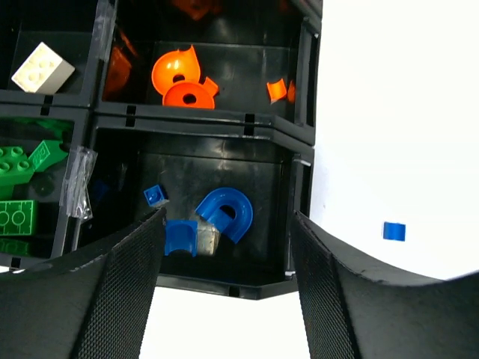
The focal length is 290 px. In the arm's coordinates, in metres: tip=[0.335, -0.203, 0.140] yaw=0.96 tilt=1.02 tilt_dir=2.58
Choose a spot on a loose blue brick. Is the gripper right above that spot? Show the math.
Loose blue brick: at (394, 231)
Spot straight below the gripper: (244, 218)
Gap right in the picture: about 0.138 m
Gap up in the picture: about -0.011 m
Picture right, in the arm's axes = (cos(yaw), sin(yaw)) = (cos(0.96), sin(0.96)) = (0.574, 0.819)
Picture up, in the arm's axes = (-sin(yaw), cos(yaw)) = (-0.819, 0.574)
Move = gap right * picture right + gap up * picture up = 0.138 * (0.574, 0.819) + (-0.011) * (-0.819, 0.574) = (0.088, 0.107) m
Target = tip + move = (0.335, -0.203) + (0.088, 0.107) = (0.423, -0.096) m
Length of the move = sqrt(0.088^2 + 0.107^2) = 0.139 m
Lined up (within 0.02 m)? 0.139 >= 0.02, so no
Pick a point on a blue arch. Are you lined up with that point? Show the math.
Blue arch: at (224, 213)
Spot straight below the gripper: (244, 218)
Gap right in the picture: about -0.018 m
Gap up in the picture: about 0.005 m
Picture right, in the arm's axes = (cos(yaw), sin(yaw)) = (cos(0.96), sin(0.96)) = (0.574, 0.819)
Picture up, in the arm's axes = (-sin(yaw), cos(yaw)) = (-0.819, 0.574)
Move = gap right * picture right + gap up * picture up = -0.018 * (0.574, 0.819) + 0.005 * (-0.819, 0.574) = (-0.014, -0.012) m
Target = tip + move = (0.335, -0.203) + (-0.014, -0.012) = (0.321, -0.215) m
Length of the move = sqrt((-0.014)^2 + (-0.012)^2) = 0.018 m
Lined up (within 0.02 m)? 0.018 < 0.02, so yes
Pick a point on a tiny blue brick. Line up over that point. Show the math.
Tiny blue brick: at (156, 195)
Spot straight below the gripper: (244, 218)
Gap right in the picture: about -0.085 m
Gap up in the picture: about 0.021 m
Picture right, in the arm's axes = (cos(yaw), sin(yaw)) = (cos(0.96), sin(0.96)) = (0.574, 0.819)
Picture up, in the arm's axes = (-sin(yaw), cos(yaw)) = (-0.819, 0.574)
Move = gap right * picture right + gap up * picture up = -0.085 * (0.574, 0.819) + 0.021 * (-0.819, 0.574) = (-0.066, -0.058) m
Target = tip + move = (0.335, -0.203) + (-0.066, -0.058) = (0.269, -0.261) m
Length of the move = sqrt((-0.066)^2 + (-0.058)^2) = 0.088 m
Already lined up (within 0.02 m)? 0.088 >= 0.02, so no
